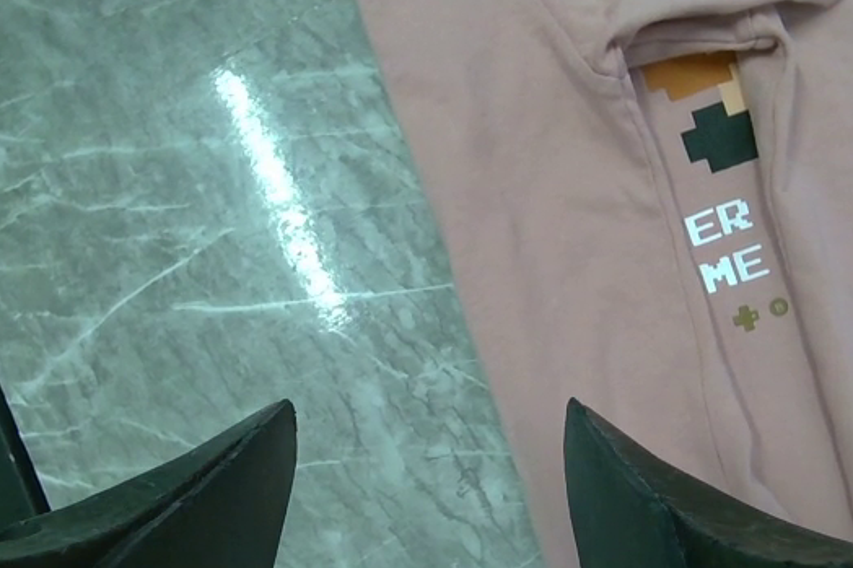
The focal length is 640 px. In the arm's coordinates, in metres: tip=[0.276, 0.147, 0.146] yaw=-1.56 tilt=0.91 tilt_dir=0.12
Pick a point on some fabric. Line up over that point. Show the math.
Fabric: pixel (560, 189)
Spot straight below the gripper: (485, 391)
Gap right in the image ≈ 0.033 m
Gap up in the image ≈ 0.088 m
Image right, in the arm's axes = (cos(yaw), sin(yaw)) = (cos(-1.56), sin(-1.56)) = (0.011, -1.000)
Image up, in the arm's axes = (-sin(yaw), cos(yaw)) = (1.000, 0.011)
Move = gap right × image right + gap up × image up = 0.033 × (0.011, -1.000) + 0.088 × (1.000, 0.011) = (0.088, -0.032) m
New position = tip + move = (0.276, 0.147) + (0.088, -0.032) = (0.364, 0.115) m
Length of the move = √(0.088² + (-0.032)²) = 0.094 m
Lined up before the move (within 0.02 m)? 0.094 ≥ 0.02, so no
